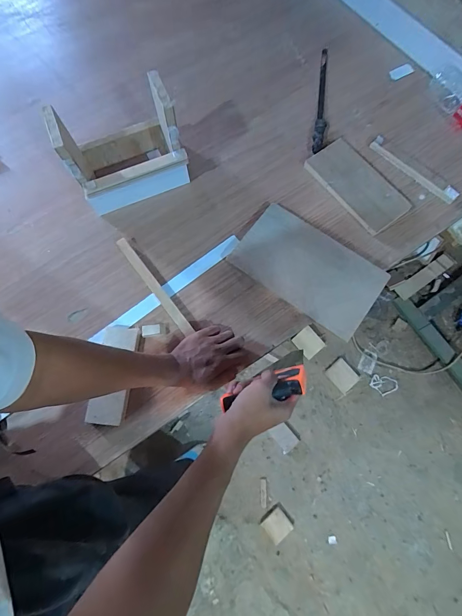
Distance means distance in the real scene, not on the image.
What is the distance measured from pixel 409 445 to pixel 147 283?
3.683ft

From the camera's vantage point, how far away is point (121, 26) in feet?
2.756

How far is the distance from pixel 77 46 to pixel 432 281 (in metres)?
1.397

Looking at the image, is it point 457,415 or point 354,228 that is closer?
point 354,228

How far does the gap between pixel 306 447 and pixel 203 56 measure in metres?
1.245

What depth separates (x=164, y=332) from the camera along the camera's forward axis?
596 millimetres

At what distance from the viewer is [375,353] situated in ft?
4.274

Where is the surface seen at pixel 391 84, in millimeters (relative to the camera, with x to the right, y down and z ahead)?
(360, -501, 741)

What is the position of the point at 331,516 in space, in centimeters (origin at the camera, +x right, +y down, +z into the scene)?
(34.7, 72.0, 114.2)

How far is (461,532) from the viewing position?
1.106 m

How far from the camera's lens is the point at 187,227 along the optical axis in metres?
0.664

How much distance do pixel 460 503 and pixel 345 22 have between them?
4.840 feet

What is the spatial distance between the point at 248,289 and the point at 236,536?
0.975 metres

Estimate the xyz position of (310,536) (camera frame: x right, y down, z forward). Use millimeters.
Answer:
(271, 782, 1131)

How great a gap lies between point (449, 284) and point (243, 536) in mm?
1219

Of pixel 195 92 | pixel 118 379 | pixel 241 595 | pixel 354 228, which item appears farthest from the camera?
pixel 241 595

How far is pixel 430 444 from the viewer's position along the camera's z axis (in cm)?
118.5

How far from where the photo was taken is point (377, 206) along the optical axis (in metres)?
0.641

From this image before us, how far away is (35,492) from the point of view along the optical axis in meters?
0.423

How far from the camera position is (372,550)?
1.104 meters

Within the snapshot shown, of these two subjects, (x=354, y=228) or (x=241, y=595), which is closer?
(x=354, y=228)

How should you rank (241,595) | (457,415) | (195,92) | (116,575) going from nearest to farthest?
(116,575) < (195,92) < (241,595) < (457,415)
